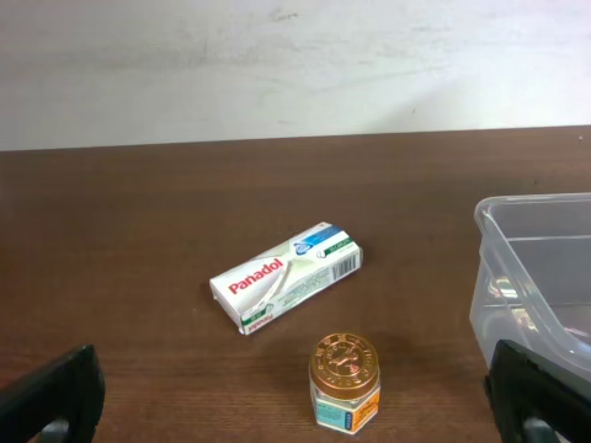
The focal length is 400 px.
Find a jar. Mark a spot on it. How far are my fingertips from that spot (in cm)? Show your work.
Where the fingertips would meet: at (295, 364), depth: about 9.5 cm
Jar: at (342, 362), depth: about 22.4 cm
Forward = object depth - fingertip depth = 22.4 - 9.5 = 12.9 cm
Right of the fingertips: about 2.5 cm
Down from the fingertips: about 4.5 cm
Straight-line distance = sqrt(forward^2 + right^2 + down^2) = sqrt(12.9^2 + 2.5^2 + 4.5^2) = 13.9 cm
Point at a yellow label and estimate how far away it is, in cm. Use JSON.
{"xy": [367, 410], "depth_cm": 23.3}
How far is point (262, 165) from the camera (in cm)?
54.8
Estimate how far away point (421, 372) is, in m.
0.274
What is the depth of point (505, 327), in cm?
24.7
